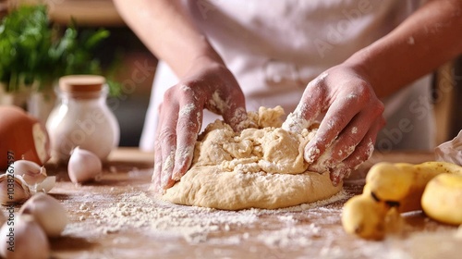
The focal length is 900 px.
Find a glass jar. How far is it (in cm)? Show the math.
Pixel: (82, 118)
Edge pixels: (82, 75), (82, 148)
Size in the image = 148 - 75 = 73 px
Physical size: about 11.8 cm
Depth = focal length * physical size / size in the image = 900 * 11.8 / 73 = 145.5 cm
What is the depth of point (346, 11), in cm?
147.5
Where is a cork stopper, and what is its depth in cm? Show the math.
Pixel: (81, 83)
Edge pixels: (59, 84), (105, 81)
Size in the image = sqrt((105 - 59)^2 + (84 - 81)^2) = 46 px
Physical size: about 7.5 cm
Depth = focal length * physical size / size in the image = 900 * 7.5 / 46 = 146.7 cm
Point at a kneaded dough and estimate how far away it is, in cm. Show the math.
Pixel: (251, 167)
Edge pixels: (163, 195), (340, 184)
Size in the image = sqrt((340 - 163)^2 + (195 - 184)^2) = 177 px
Physical size: about 23.7 cm
Depth = focal length * physical size / size in the image = 900 * 23.7 / 177 = 120.5 cm
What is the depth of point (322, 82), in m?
1.250
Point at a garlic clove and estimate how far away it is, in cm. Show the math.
Pixel: (46, 213)
Edge pixels: (29, 199), (64, 228)
Size in the image = sqrt((64 - 29)^2 + (228 - 199)^2) = 45 px
Physical size: about 5.3 cm
Depth = focal length * physical size / size in the image = 900 * 5.3 / 45 = 106.0 cm
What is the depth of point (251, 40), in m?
1.522
